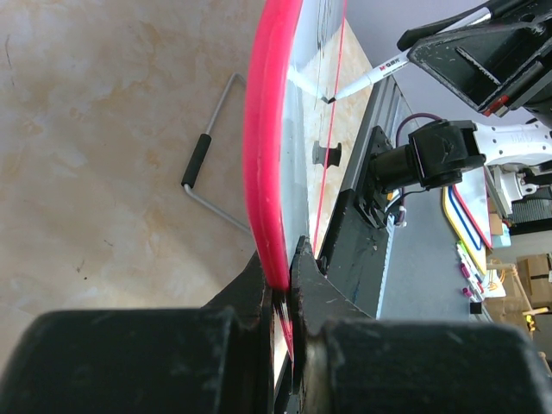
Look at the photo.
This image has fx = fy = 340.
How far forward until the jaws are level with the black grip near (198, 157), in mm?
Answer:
136 mm
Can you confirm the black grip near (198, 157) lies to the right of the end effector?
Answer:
no
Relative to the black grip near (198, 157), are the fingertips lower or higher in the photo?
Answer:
lower
